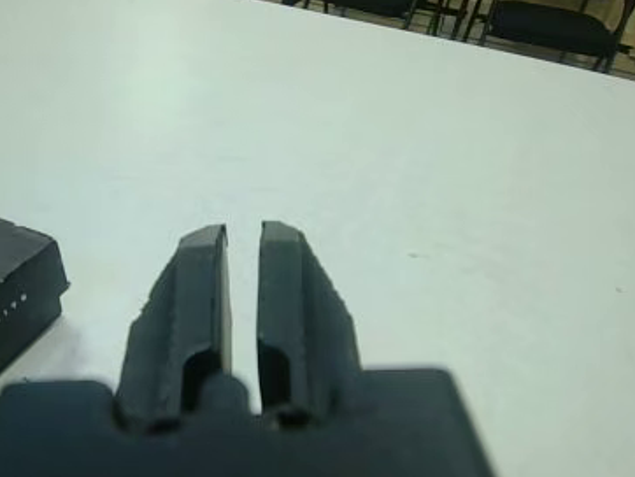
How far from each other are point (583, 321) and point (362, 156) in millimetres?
166

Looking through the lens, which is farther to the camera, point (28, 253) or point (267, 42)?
point (267, 42)

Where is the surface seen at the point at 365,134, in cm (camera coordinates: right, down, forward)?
(3.4, -7.6, 39.4)

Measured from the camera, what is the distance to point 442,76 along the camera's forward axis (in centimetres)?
52.1

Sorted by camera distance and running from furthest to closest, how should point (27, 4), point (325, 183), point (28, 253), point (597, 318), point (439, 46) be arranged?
1. point (439, 46)
2. point (27, 4)
3. point (325, 183)
4. point (597, 318)
5. point (28, 253)

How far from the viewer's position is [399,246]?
0.945 ft

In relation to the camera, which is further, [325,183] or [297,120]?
[297,120]

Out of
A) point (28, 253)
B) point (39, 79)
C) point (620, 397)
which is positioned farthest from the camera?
point (39, 79)

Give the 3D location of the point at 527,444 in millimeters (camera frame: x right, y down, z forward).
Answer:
(77, 77, 203)

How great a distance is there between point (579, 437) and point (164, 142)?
27.4 cm

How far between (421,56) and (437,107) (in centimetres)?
13.0

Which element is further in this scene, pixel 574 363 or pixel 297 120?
pixel 297 120

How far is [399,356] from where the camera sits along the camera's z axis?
22.5 cm

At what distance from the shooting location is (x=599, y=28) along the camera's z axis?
2.42 meters

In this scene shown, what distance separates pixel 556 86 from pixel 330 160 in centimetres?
30.4

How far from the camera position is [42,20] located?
0.48m

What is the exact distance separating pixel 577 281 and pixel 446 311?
3.33 inches

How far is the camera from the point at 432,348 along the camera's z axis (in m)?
0.23

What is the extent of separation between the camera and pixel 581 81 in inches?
22.49

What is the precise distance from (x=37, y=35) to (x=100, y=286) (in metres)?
0.35

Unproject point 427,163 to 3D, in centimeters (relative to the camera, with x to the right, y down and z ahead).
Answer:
(7.3, -5.0, 37.1)

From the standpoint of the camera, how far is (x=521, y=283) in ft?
0.93

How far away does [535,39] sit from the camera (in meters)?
2.29
